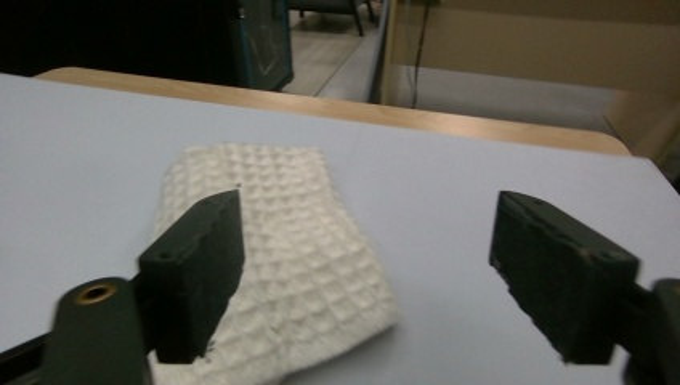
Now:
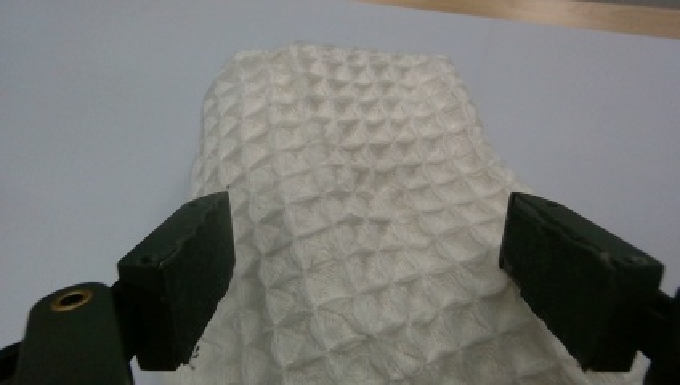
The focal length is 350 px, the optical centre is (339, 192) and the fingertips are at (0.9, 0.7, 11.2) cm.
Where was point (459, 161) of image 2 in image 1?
[316, 206]
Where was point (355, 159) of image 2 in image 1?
[254, 205]
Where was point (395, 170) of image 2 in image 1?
[278, 212]
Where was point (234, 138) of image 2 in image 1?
[183, 196]
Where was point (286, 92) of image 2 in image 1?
[215, 170]
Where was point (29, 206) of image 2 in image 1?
[25, 254]
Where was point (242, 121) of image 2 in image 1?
[188, 186]
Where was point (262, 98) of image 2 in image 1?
[200, 173]
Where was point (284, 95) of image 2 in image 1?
[214, 172]
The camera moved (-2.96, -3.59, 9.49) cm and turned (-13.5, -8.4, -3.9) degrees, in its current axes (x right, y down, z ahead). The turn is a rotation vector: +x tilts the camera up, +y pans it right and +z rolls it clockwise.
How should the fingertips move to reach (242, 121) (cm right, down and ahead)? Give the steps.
In image 1: (188, 186)
Lens distortion: small
Corrected for the turn = (188, 186) rotated by (13.5, 8.4, 3.9) degrees = (245, 95)
Parallax in y = 95 - 121 = -26 px
Pixels from centre = 95 - 192 = -97 px
Depth = (focal length · move down - pixels from centre · move ahead) / parallax = (350 · (-3.59) - (-97) · 9.49) / (-26) = (-1256.5 - (-920.53)) / (-26) = -335.97 / (-26) = 12.9 cm
Right of the camera = (x - centre x) · depth / focal length = (242 - 339) · 12.9 / 350 = -3.6 cm
Down from the camera = (y - centre y) · depth / focal length = (121 - 192) · 12.9 / 350 = -2.6 cm
From the fingertips = (right, down, depth) - fingertips = (-3.6, -2.6, 12.9) - (0.9, 0.7, 11.2) = (-4.5, -3.3, 1.7) cm
Is that point where the fingertips would close? no
